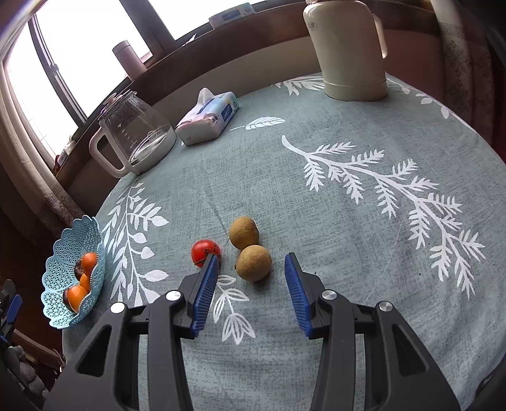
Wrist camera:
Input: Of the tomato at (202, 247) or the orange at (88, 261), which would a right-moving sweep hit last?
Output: the tomato
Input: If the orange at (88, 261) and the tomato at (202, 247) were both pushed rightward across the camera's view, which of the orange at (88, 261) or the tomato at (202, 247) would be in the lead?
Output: the tomato
